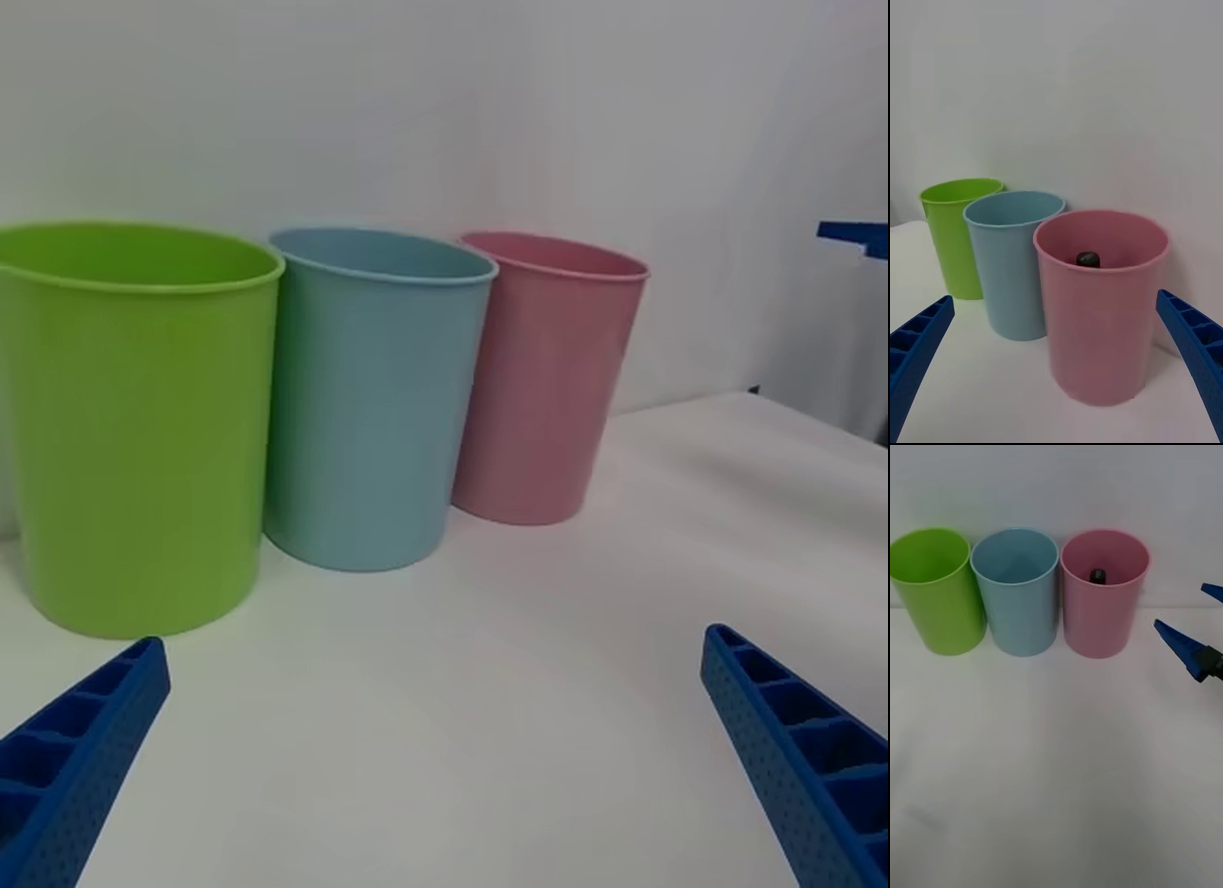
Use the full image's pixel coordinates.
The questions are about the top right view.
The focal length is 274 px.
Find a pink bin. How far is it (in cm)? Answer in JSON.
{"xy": [1098, 333], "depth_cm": 30.6}
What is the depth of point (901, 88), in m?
0.768
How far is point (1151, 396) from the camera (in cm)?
36.7
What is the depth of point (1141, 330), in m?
0.319
